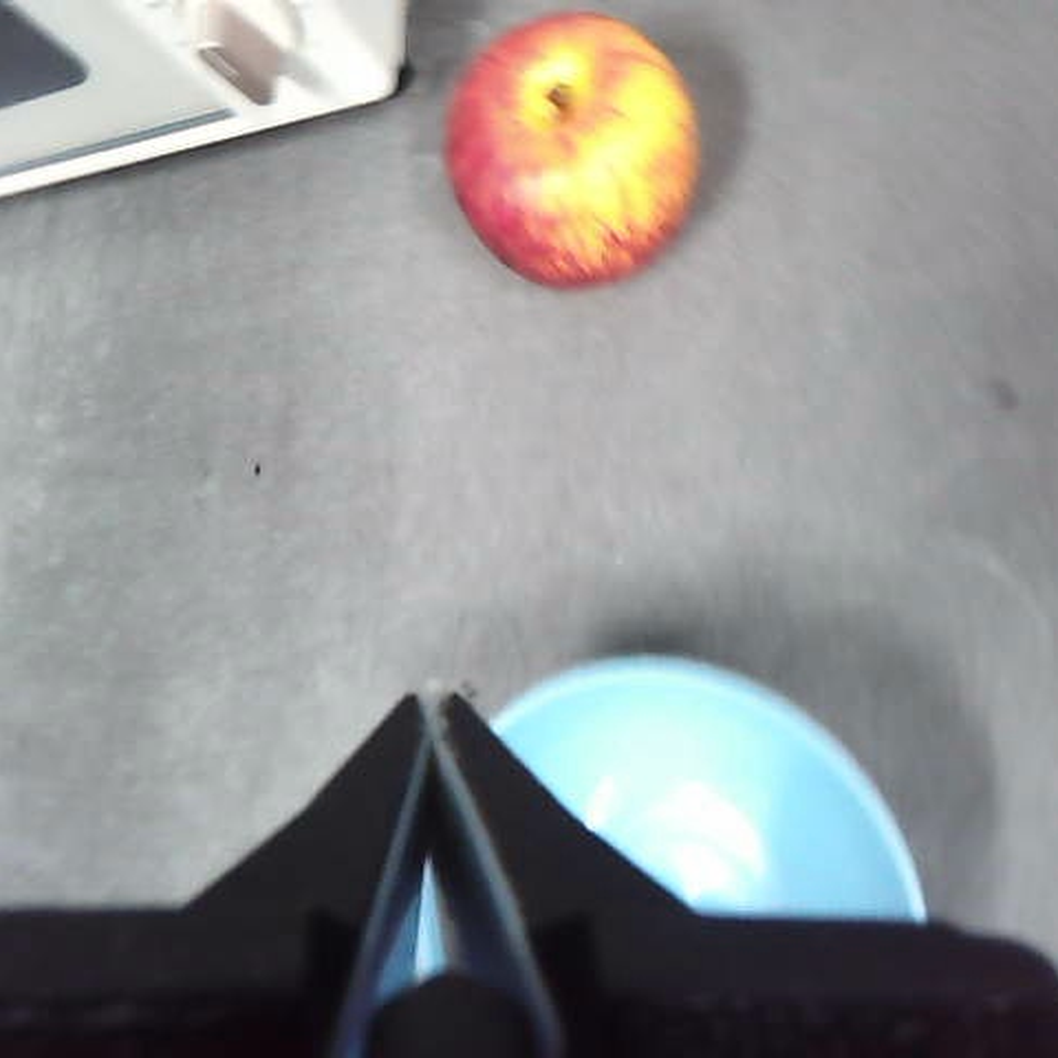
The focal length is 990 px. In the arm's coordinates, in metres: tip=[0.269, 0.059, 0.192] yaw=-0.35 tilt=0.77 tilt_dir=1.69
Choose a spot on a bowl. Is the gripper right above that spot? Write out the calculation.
Bowl: pixel (708, 799)
Where the gripper would land: (666, 783)
Error right in the picture ~ 0.011 m
Error up in the picture ~ -0.004 m
Picture right, in the arm's axes = (cos(yaw), sin(yaw)) = (cos(-0.35), sin(-0.35)) = (0.939, -0.343)
Picture up, in the arm's axes = (-sin(yaw), cos(yaw)) = (0.343, 0.939)
Move = error right * picture right + error up * picture up = 0.011 * (0.939, -0.343) + (-0.004) * (0.343, 0.939) = (0.009, -0.008) m
Target = tip + move = (0.269, 0.059) + (0.009, -0.008) = (0.278, 0.051) m
Distance to move = sqrt(0.009**2 + (-0.008)**2) = 0.012 m
Lined up (within 0.02 m)? 0.012 < 0.02, so yes
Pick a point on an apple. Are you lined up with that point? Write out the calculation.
Apple: pixel (569, 146)
Where the gripper would land: (666, 783)
Error right in the picture ~ -0.007 m
Error up in the picture ~ 0.173 m
Picture right, in the arm's axes = (cos(yaw), sin(yaw)) = (cos(-0.35), sin(-0.35)) = (0.939, -0.343)
Picture up, in the arm's axes = (-sin(yaw), cos(yaw)) = (0.343, 0.939)
Move = error right * picture right + error up * picture up = -0.007 * (0.939, -0.343) + 0.173 * (0.343, 0.939) = (0.053, 0.165) m
Target = tip + move = (0.269, 0.059) + (0.053, 0.165) = (0.322, 0.224) m
Distance to move = sqrt(0.053**2 + 0.165**2) = 0.173 m
Lined up (within 0.02 m)? 0.173 >= 0.02, so no
